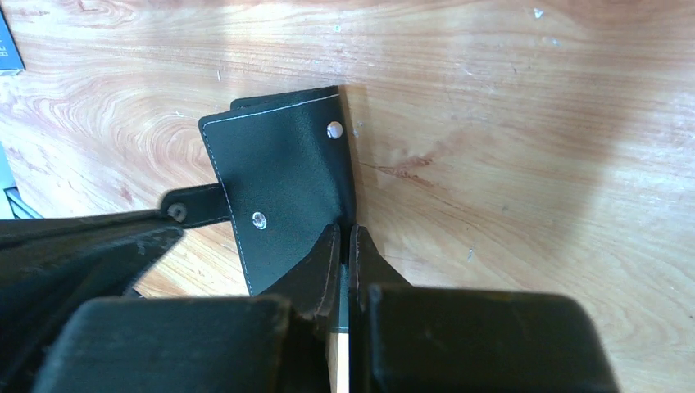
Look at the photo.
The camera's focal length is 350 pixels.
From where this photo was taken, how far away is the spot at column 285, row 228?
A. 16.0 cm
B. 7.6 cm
A
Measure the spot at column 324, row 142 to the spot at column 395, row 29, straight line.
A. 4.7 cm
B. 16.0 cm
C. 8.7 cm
A
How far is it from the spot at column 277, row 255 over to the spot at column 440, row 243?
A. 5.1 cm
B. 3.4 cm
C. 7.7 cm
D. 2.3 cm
C
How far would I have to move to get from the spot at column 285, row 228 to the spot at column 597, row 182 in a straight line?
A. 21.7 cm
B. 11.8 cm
B
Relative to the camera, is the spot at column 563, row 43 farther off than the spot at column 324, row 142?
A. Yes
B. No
B
